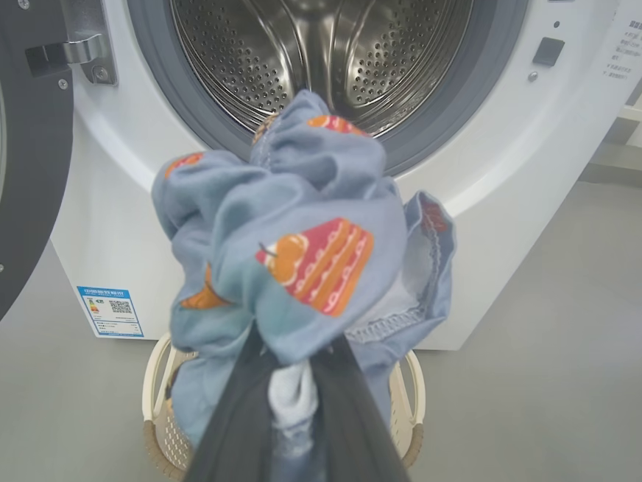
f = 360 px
[request] Please identify which of the point at column 216, row 113 and the point at column 611, row 348 is nearest the camera.
A) the point at column 216, row 113
B) the point at column 611, row 348
[reply] A) the point at column 216, row 113
[request] What's the straight distance from the point at column 87, row 155 over to the point at column 60, row 398?
A) 341 centimetres
B) 158 centimetres
C) 73 centimetres
D) 34 centimetres
[reply] D) 34 centimetres
[request] Next: depth of the point at column 60, row 398 minus depth of the point at column 87, row 155.
A) 13 centimetres
B) 6 centimetres
[reply] A) 13 centimetres
[request] What's the distance to the point at column 33, row 450 from the camera position?
A) 41 centimetres
B) 25 centimetres
[reply] A) 41 centimetres
[request] Judging from the image, how far is the point at column 216, row 113 from the point at column 428, row 380?
A) 26 centimetres
B) 49 centimetres
[reply] B) 49 centimetres
